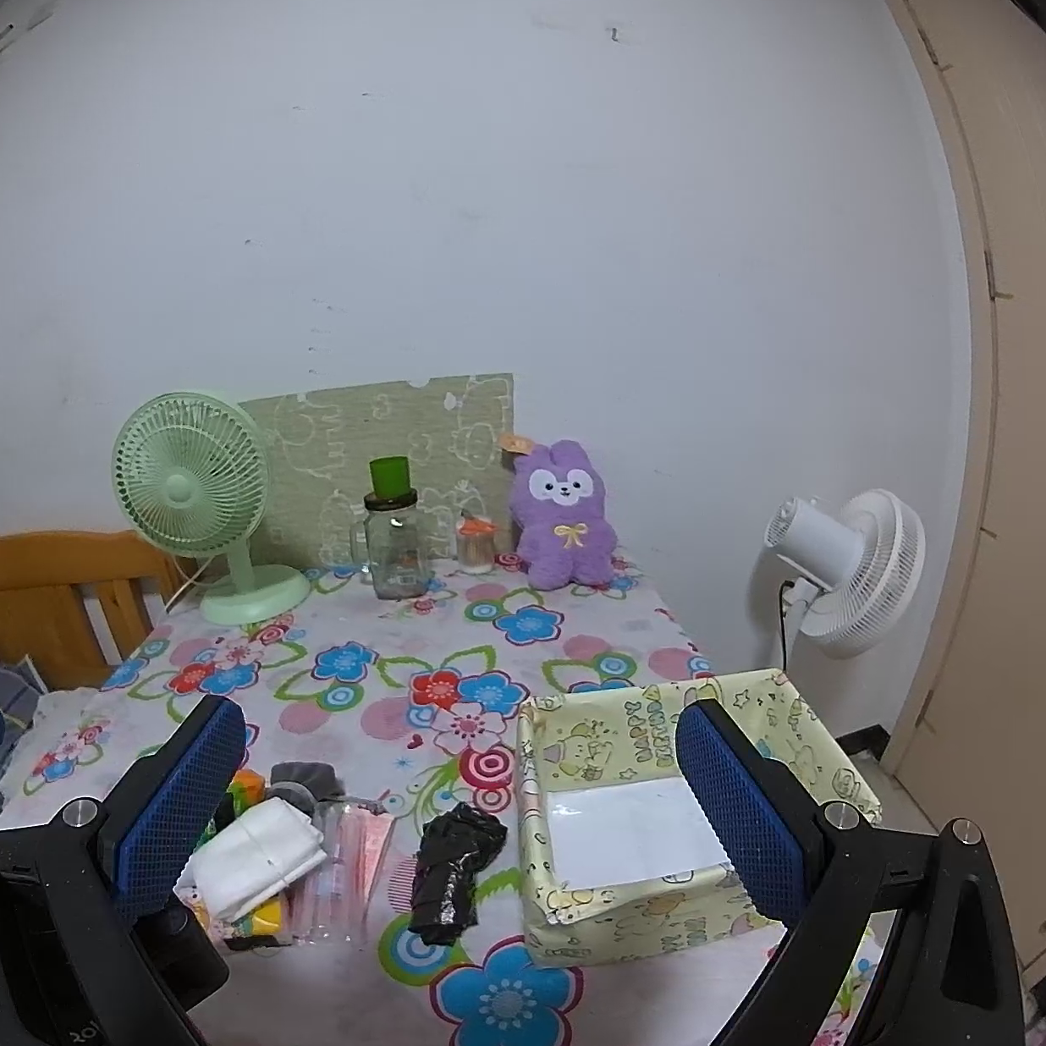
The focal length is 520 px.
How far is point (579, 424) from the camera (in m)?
0.782
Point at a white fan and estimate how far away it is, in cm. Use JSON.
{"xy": [861, 564], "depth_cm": 63.8}
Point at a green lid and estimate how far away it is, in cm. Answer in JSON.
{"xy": [390, 480], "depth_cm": 67.6}
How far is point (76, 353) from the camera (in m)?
0.698
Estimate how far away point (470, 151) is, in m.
0.618
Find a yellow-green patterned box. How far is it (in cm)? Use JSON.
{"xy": [612, 735], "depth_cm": 33.7}
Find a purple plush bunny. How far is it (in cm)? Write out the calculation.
Position in the image: (569, 541)
Edges: (520, 523), (603, 509)
Size in the image = √((603 − 520)² + (523 − 509)²) = 84 px
Actual size ≈ 12.1 cm
Distance from the camera = focal length × actual size ÷ size in the image = 520 × 12.1 ÷ 84 = 74.9 cm
